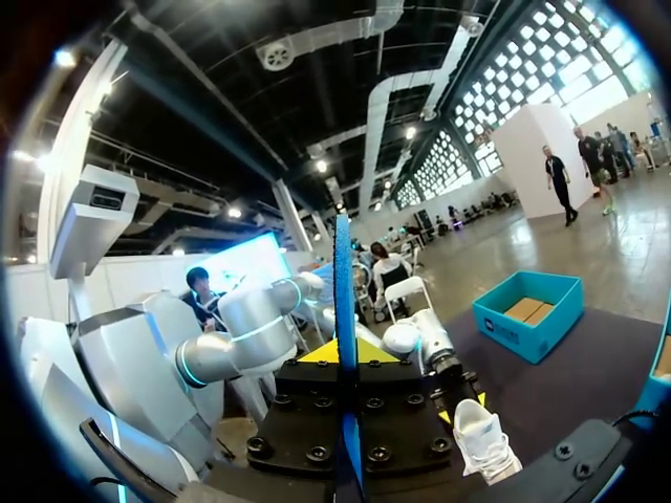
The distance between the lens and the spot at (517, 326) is 0.50 metres.
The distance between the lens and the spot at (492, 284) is 2.71 metres.
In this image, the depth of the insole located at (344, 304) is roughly 0.09 metres.
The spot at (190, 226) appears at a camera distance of 5.03 metres.
